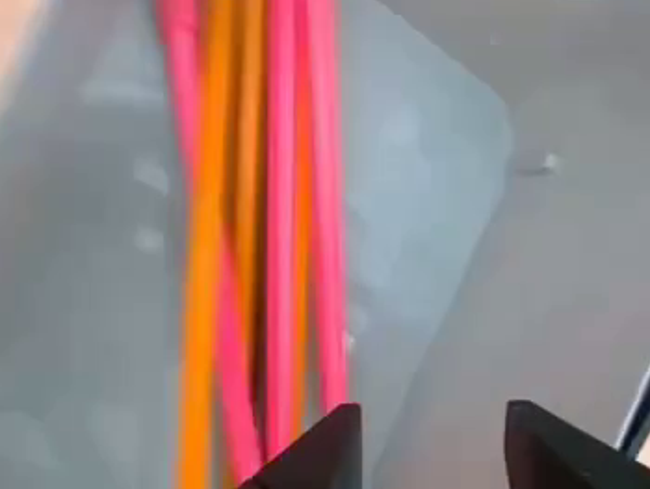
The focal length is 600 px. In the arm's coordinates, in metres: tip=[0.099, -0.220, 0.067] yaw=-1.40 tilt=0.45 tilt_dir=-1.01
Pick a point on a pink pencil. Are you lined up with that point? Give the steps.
Pink pencil: at (283, 357)
Where the gripper would land: (312, 345)
Gap right in the picture ≈ -0.010 m
Gap up in the picture ≈ -0.001 m
Picture right, in the arm's axes = (cos(yaw), sin(yaw)) = (cos(-1.40), sin(-1.40)) = (0.170, -0.985)
Picture up, in the arm's axes = (-sin(yaw), cos(yaw)) = (0.985, 0.170)
Move = gap right × picture right + gap up × picture up = -0.010 × (0.170, -0.985) + (-0.001) × (0.985, 0.170) = (-0.003, 0.010) m
New position = tip + move = (0.099, -0.220) + (-0.003, 0.010) = (0.096, -0.210) m
Distance to move = √((-0.003)² + 0.010²) = 0.010 m
Lined up (within 0.02 m)? 0.010 < 0.02, so yes
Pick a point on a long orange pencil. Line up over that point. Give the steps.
Long orange pencil: at (212, 112)
Where the gripper would land: (312, 345)
Gap right in the picture ≈ -0.025 m
Gap up in the picture ≈ 0.062 m
Picture right, in the arm's axes = (cos(yaw), sin(yaw)) = (cos(-1.40), sin(-1.40)) = (0.170, -0.985)
Picture up, in the arm's axes = (-sin(yaw), cos(yaw)) = (0.985, 0.170)
Move = gap right × picture right + gap up × picture up = -0.025 × (0.170, -0.985) + 0.062 × (0.985, 0.170) = (0.057, 0.035) m
New position = tip + move = (0.099, -0.220) + (0.057, 0.035) = (0.156, -0.185) m
Distance to move = √(0.057² + 0.035²) = 0.067 m
Lined up before the move (within 0.02 m)? 0.067 ≥ 0.02, so no
